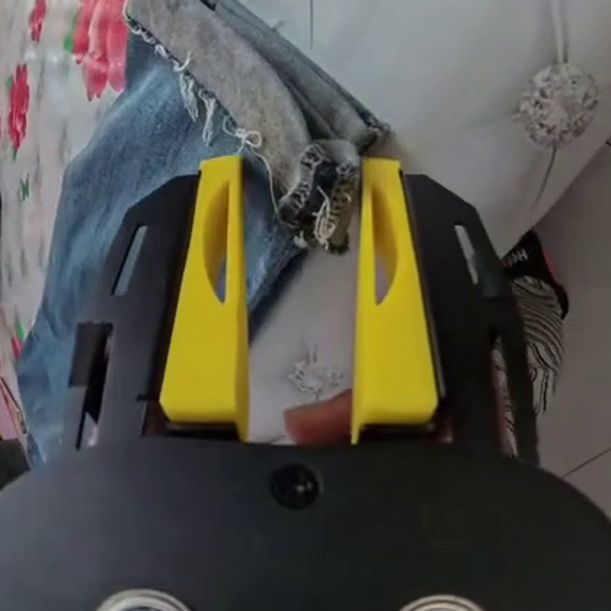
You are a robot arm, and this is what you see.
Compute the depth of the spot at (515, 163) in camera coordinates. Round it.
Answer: 17 centimeters
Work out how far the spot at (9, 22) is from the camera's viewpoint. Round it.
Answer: 58 centimeters
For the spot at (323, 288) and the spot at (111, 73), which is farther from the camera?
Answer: the spot at (111, 73)
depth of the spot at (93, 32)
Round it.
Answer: 35 centimeters
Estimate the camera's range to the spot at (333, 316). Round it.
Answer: 27 centimeters
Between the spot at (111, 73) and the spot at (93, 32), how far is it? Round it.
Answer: 8 centimeters
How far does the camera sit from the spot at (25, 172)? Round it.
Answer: 59 centimeters
